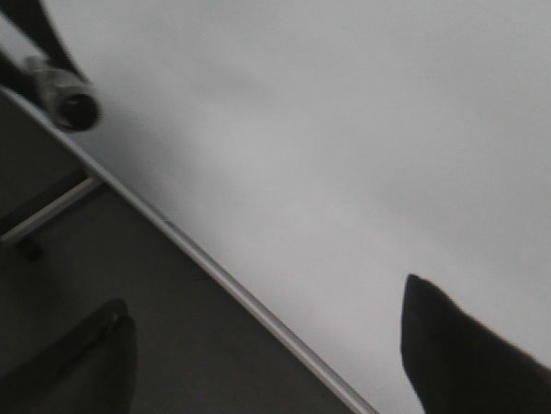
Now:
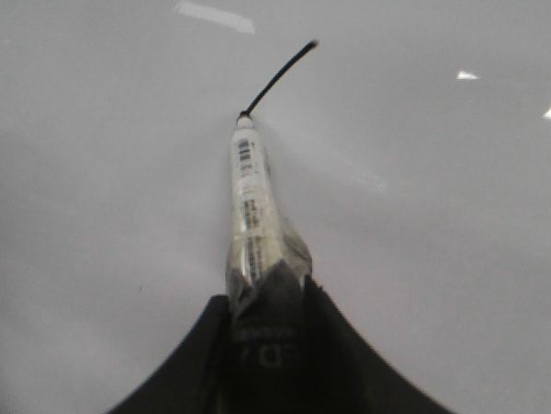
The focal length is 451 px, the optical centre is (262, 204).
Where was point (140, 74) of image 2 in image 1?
out of view
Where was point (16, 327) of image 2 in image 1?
[231, 67]
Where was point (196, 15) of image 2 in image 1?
out of view
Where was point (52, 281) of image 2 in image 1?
[273, 24]
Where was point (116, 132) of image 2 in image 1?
out of view
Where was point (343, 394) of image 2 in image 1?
on the gripper
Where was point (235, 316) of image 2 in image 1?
on the gripper
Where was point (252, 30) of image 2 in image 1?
out of view
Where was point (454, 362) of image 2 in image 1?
out of view
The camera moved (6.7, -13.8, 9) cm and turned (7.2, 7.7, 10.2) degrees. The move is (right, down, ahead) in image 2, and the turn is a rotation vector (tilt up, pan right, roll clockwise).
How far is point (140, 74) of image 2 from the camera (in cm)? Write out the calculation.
In image 1: out of view, so can't triangulate
Depth by eye: about 22.1 cm
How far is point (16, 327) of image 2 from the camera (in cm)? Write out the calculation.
In image 1: (231, 67)
Lens distortion: small
Corrected for the turn = (231, 67) rotated by (-7.2, -7.7, -10.2) degrees = (152, 137)
Shift in y = 137 - 327 = -190 px
Pixels from centre = 137 - 204 = -67 px
Depth = (focal length * move down - pixels from centre * move ahead) / shift = (451 * (-13.8) - (-67) * 9) / (-190) = (-6223.8 - (-603)) / (-190) = -5620.8 / (-190) = 29.6 cm
